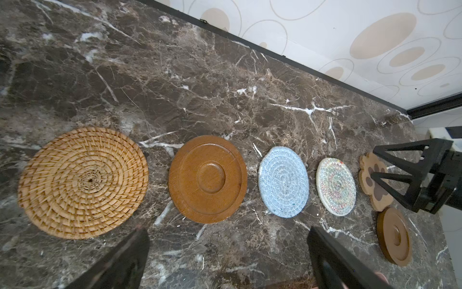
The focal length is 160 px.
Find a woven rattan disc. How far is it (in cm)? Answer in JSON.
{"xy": [84, 180], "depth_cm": 16.9}
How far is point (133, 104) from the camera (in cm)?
20.9
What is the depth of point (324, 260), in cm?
8.0
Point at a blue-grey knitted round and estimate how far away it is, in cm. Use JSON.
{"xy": [283, 175], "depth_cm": 27.3}
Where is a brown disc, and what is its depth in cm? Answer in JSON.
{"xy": [207, 176], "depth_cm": 22.0}
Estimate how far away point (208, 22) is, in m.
0.312
